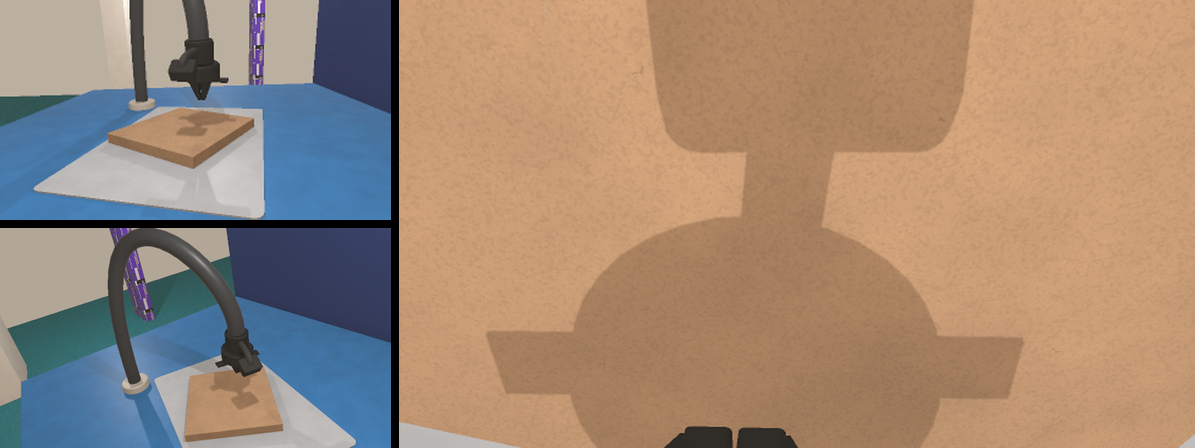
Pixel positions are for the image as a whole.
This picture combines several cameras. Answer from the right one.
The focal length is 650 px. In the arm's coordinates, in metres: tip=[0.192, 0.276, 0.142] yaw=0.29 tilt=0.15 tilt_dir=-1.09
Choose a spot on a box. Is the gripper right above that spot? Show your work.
Box: pixel (798, 222)
Spot straight below the gripper: (753, 225)
Error right in the image ~ 0.010 m
Error up in the image ~ 0.001 m
Image right, in the arm's axes = (cos(yaw), sin(yaw)) = (cos(0.29), sin(0.29)) = (0.958, 0.286)
Image up, in the arm's axes = (-sin(yaw), cos(yaw)) = (-0.286, 0.958)
Move = error right * image right + error up * image up = 0.010 * (0.958, 0.286) + 0.001 * (-0.286, 0.958) = (0.009, 0.004) m
Goal = tip + move = (0.192, 0.276) + (0.009, 0.004) = (0.201, 0.280) m
Length of the move = sqrt(0.009**2 + 0.004**2) = 0.010 m
Lined up (within 0.02 m)? 0.010 < 0.02, so yes
